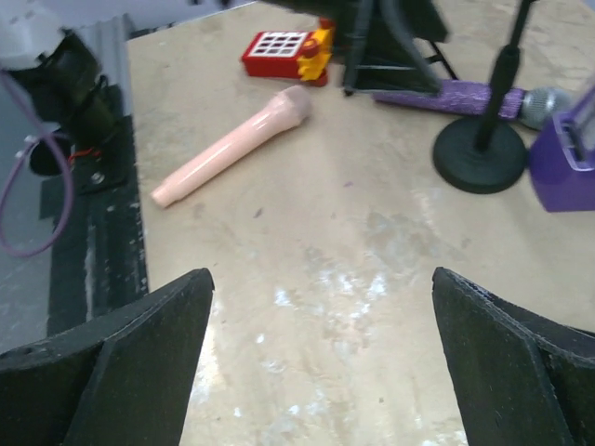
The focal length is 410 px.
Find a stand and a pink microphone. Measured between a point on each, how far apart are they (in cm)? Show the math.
Stand: pixel (480, 152), depth: about 46.8 cm
Pink microphone: pixel (285, 111), depth: about 50.6 cm
Offset across the image: about 23.7 cm
Depth offset = 50.6 - 46.8 = 3.8 cm
Total distance = sqrt(offset across the image^2 + depth offset^2) = sqrt(23.7^2 + 3.8^2) = 24.0 cm
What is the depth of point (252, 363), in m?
0.396
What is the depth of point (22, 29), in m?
0.410
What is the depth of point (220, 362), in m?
0.400
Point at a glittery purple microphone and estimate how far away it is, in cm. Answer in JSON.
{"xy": [532, 106], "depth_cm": 46.8}
